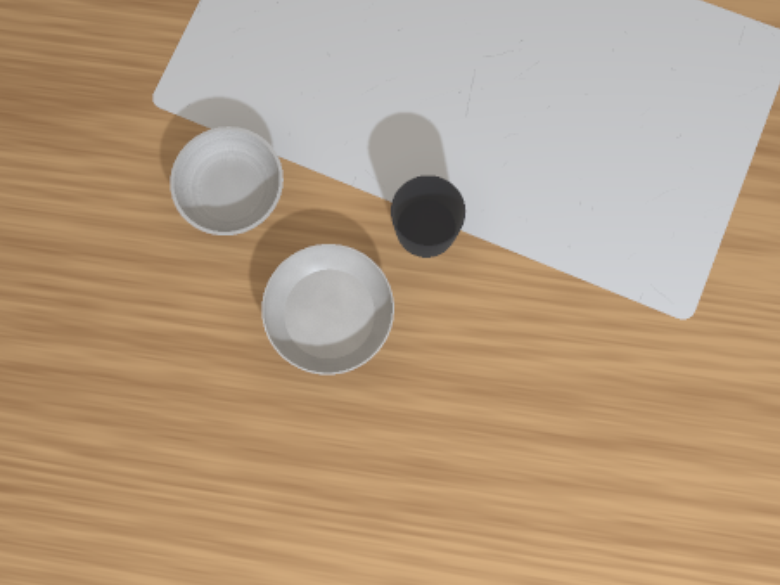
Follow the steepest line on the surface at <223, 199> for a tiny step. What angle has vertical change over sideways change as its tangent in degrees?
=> 0
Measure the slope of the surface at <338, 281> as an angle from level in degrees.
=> 1
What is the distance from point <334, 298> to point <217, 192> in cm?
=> 13.5
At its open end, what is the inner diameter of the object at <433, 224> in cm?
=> 5.6
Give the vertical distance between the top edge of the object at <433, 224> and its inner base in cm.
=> 5.0
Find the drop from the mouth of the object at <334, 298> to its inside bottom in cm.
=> 2.2
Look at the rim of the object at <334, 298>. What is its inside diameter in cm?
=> 10.2
